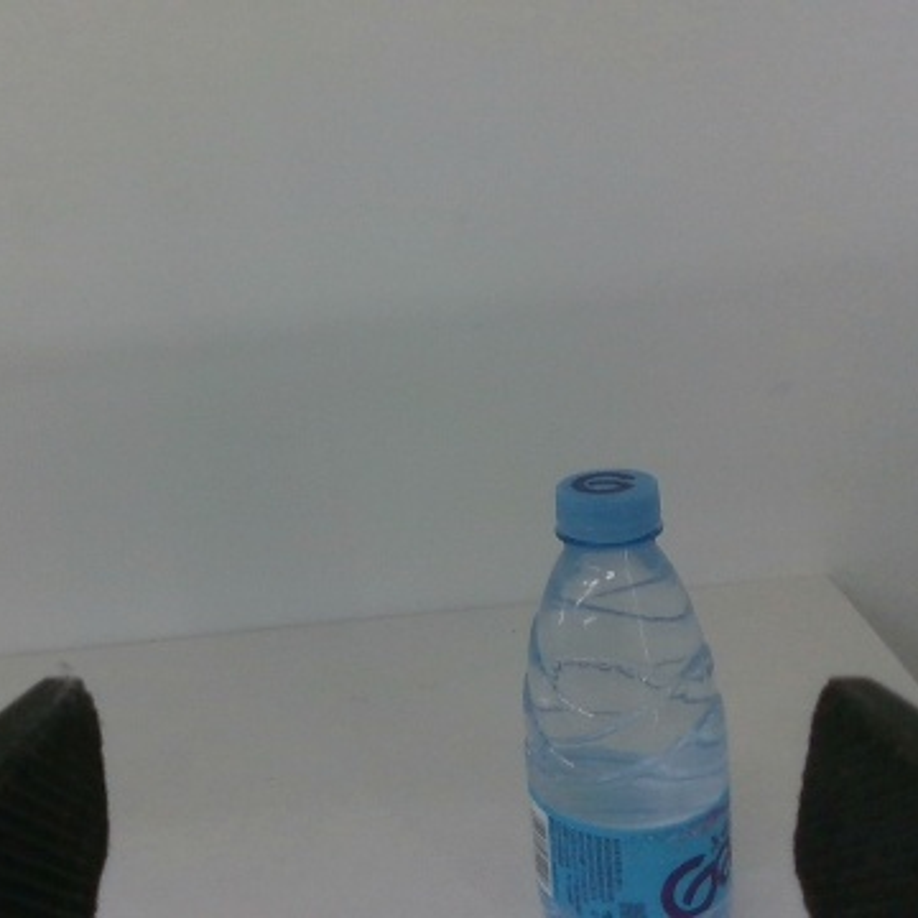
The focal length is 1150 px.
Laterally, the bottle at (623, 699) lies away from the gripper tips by 65 mm to the right.
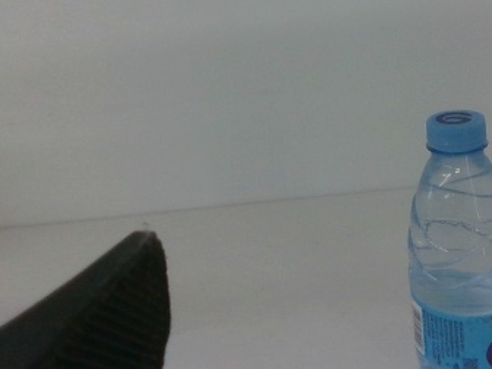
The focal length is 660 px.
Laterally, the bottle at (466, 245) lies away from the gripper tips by 65 mm to the right.
